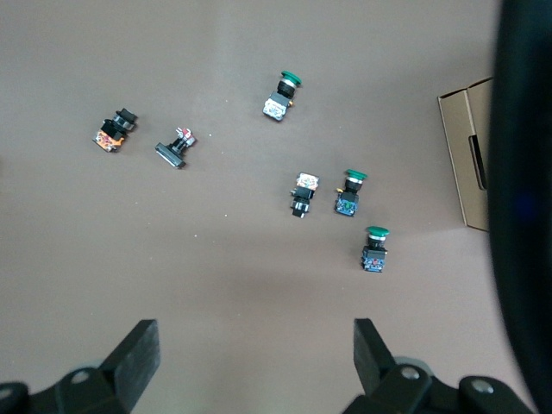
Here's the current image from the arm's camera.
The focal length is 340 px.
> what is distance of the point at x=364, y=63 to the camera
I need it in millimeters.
About 574 mm.
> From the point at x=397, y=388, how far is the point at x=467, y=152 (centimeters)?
About 53.8 cm.
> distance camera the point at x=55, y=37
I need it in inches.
About 22.2 in.
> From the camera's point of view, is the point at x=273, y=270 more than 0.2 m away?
Yes.
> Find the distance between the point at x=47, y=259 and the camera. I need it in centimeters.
About 61.0 cm.
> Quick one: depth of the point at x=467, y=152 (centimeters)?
About 53.9 cm.
